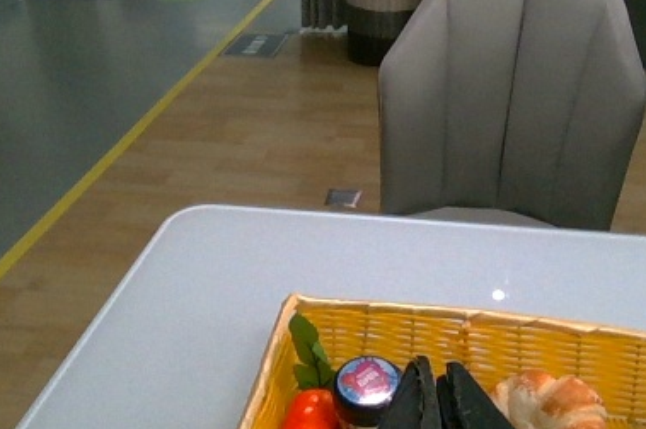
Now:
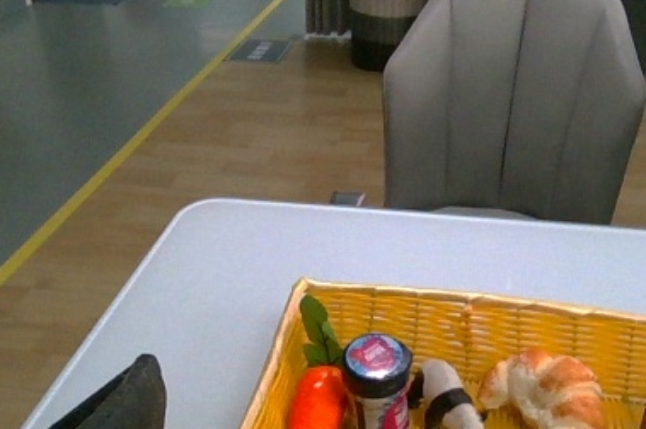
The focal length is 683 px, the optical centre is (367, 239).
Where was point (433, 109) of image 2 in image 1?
[430, 109]
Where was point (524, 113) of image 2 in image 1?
[522, 112]
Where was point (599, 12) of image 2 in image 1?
[599, 8]
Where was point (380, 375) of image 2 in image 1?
[374, 402]
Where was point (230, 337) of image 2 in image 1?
[219, 354]
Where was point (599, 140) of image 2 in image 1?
[599, 140]
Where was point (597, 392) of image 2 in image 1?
[602, 415]
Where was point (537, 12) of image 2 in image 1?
[536, 9]
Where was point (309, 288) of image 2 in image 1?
[299, 305]
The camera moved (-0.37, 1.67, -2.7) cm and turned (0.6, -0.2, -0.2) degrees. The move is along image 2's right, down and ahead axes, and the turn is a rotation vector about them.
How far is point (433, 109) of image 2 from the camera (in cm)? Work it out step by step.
In image 1: (430, 109)
Lens distortion: small
With the camera's turn undone = (430, 109) rotated by (-0.6, 0.2, 0.2) degrees = (433, 117)
Parallax in y = 117 - 109 = 8 px, too small to triangulate
Depth by eye ≈ 120.4 cm
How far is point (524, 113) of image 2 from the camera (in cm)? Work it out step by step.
In image 1: (522, 112)
Lens distortion: small
With the camera's turn undone = (522, 112) rotated by (-0.6, 0.2, 0.2) degrees = (525, 120)
Parallax in y = 120 - 113 = 7 px, too small to triangulate
Depth by eye ≈ 117.2 cm
